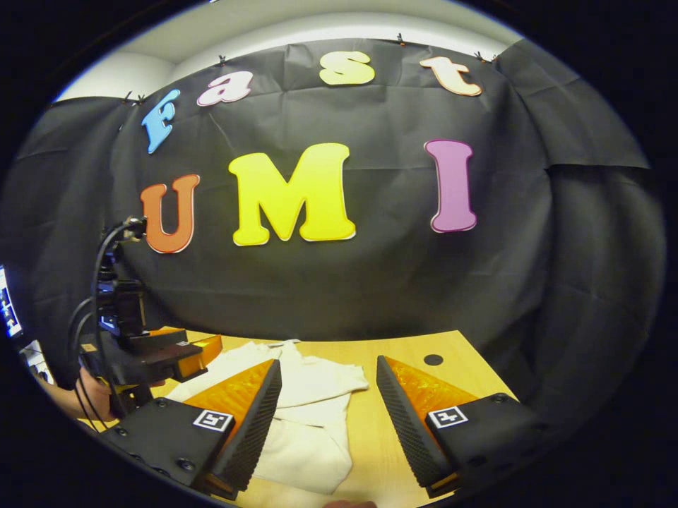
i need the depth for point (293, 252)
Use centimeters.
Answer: 64.2 cm
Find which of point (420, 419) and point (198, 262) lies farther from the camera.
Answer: point (198, 262)
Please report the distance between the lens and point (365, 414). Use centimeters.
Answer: 34.4 cm
